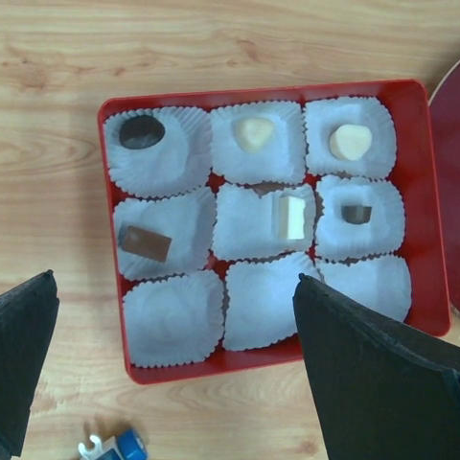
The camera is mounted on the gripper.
If you stood beside the camera facing the same way as the lens, which side is the chocolate seen at (x=142, y=133) on, left or right?

Left

If one arm comes in from the left edge of the photo and another from the right, which arm is farther from the red box seen at (x=401, y=95), right or left?

Left

Suppose the chocolate seen at (x=142, y=133) gets bumped rightward in the photo. Does that move it toward the centre?

Yes

If a printed copy of the photo were rotated by 180 degrees once, where would the red box seen at (x=401, y=95) be, left or right?

Left

